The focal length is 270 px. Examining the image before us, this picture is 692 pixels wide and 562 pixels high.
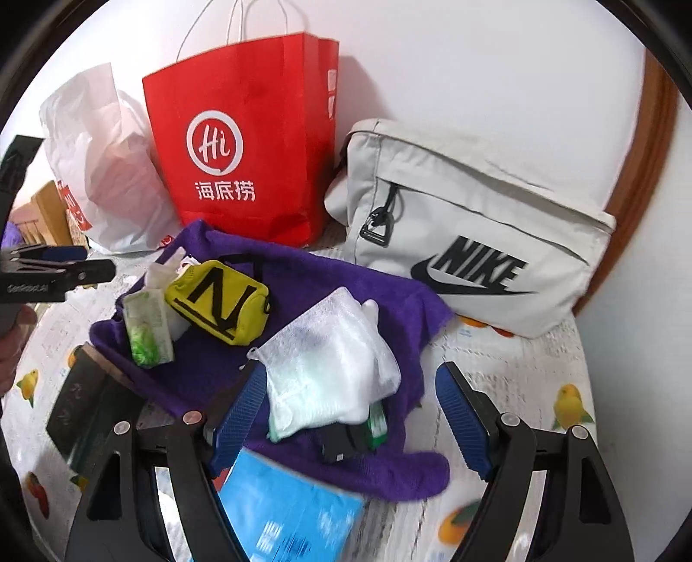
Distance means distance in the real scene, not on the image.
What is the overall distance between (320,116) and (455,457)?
1.231ft

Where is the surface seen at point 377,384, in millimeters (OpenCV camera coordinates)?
(18, 64, 181)

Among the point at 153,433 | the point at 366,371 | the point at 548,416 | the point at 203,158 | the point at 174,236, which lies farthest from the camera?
the point at 174,236

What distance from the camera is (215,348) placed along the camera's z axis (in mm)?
247

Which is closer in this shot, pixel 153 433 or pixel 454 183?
pixel 153 433

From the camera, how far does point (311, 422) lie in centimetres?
17.8

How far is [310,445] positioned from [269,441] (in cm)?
3.3

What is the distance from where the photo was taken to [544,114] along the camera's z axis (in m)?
0.235

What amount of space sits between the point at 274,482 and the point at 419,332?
0.179 m

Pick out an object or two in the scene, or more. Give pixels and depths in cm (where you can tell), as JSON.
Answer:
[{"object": "grey Nike bag", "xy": [467, 234], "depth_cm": 23.1}, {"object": "white plastic bag", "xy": [108, 164]}, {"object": "red paper bag", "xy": [242, 138], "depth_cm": 23.5}, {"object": "white glove", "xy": [333, 368], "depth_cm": 18.1}, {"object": "dark box", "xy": [82, 415]}, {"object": "purple towel", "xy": [312, 277], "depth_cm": 30.3}]

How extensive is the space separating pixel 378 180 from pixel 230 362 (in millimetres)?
234

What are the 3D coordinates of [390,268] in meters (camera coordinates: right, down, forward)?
(0.042, -0.027, 0.285)

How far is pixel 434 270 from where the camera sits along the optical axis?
0.256 metres

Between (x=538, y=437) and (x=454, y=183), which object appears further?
(x=454, y=183)

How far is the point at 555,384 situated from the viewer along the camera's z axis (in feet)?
0.780

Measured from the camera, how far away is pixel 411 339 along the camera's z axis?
24.0cm

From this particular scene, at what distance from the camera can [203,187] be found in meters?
0.290

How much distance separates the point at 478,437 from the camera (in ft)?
0.221
